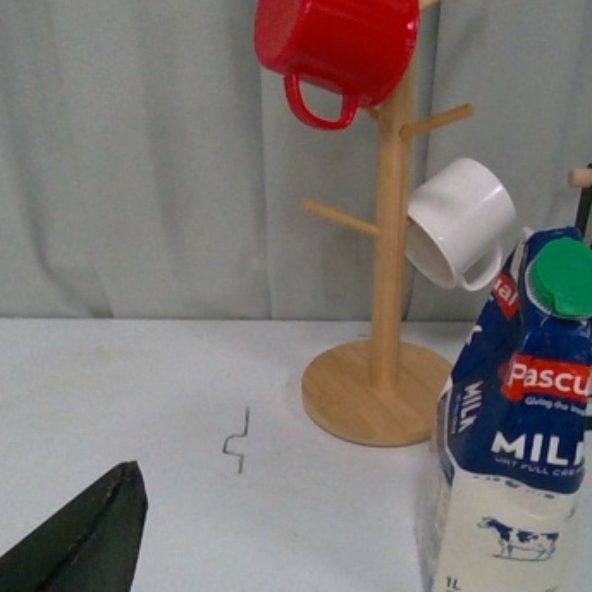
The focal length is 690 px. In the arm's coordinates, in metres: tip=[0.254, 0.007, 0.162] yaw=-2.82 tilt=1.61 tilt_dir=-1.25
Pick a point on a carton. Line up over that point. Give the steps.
Carton: at (515, 436)
Going straight down, the gripper lands: below the image
Offset right in the image ≈ 0.067 m
Offset up in the image ≈ 0.156 m
Image right, in the arm's axes = (cos(yaw), sin(yaw)) = (cos(-2.82), sin(-2.82)) = (-0.949, -0.316)
Image up, in the arm's axes = (-sin(yaw), cos(yaw)) = (0.316, -0.949)
Move = offset right × image right + offset up × image up = 0.067 × (-0.949, -0.316) + 0.156 × (0.316, -0.949) = (-0.014, -0.169) m
New position = tip + move = (0.254, 0.007) + (-0.014, -0.169) = (0.240, -0.162) m
Distance to move = √((-0.014)² + (-0.169)²) = 0.170 m
Lined up to begin with (within 0.02 m)? 0.170 ≥ 0.02, so no
